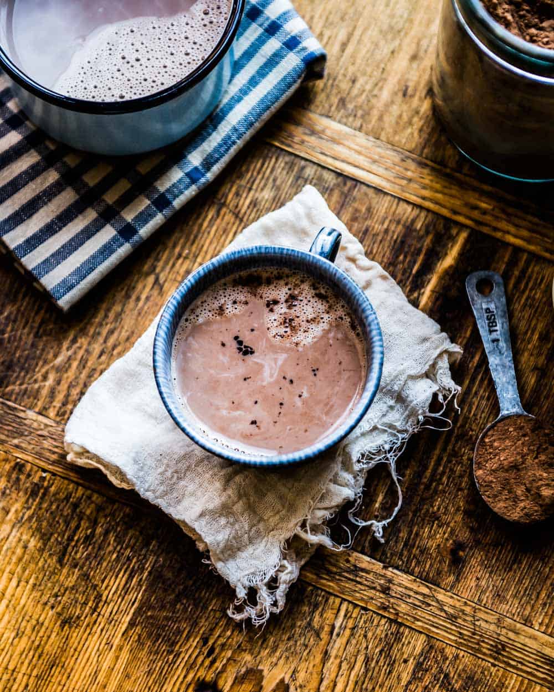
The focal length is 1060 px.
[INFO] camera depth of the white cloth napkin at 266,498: 17.0 in
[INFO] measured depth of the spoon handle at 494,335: 17.8 in
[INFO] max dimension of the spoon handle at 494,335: 2.4 in
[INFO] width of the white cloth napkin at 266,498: 5.2 in
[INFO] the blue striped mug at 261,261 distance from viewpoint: 16.6 in
